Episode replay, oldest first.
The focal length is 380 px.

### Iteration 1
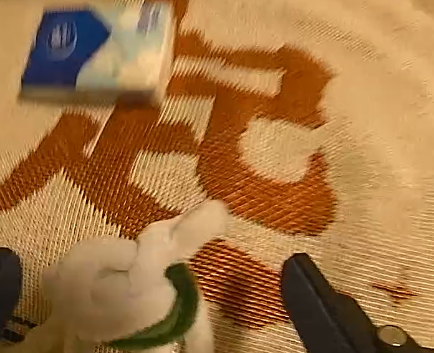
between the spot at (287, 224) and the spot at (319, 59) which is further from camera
The spot at (319, 59).

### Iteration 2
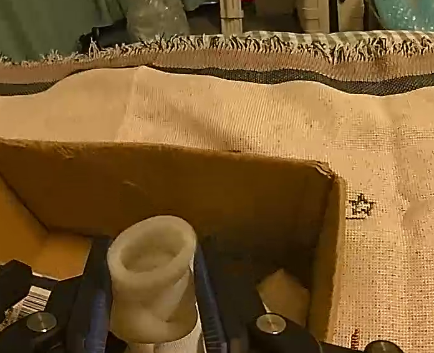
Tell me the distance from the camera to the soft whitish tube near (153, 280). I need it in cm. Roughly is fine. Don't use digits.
Eleven centimetres.
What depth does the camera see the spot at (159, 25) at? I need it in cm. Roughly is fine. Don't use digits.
One hundred forty-five centimetres.
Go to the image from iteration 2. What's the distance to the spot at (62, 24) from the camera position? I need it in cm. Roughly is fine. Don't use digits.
One hundred sixty-seven centimetres.
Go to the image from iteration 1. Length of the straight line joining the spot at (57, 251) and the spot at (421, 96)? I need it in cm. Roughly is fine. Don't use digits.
Nineteen centimetres.
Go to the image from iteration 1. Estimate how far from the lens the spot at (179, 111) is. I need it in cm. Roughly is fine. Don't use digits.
Seventeen centimetres.
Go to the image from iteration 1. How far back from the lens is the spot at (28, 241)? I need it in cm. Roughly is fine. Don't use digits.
Fifteen centimetres.
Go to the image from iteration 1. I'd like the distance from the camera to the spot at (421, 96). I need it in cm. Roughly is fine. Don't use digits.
Eighteen centimetres.
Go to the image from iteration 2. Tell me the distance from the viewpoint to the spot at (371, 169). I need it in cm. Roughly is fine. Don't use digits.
Twenty-eight centimetres.
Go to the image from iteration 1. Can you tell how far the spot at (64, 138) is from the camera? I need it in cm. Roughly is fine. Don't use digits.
Seventeen centimetres.
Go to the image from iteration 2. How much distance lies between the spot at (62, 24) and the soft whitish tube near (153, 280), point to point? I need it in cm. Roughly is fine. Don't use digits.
One hundred eighty-nine centimetres.
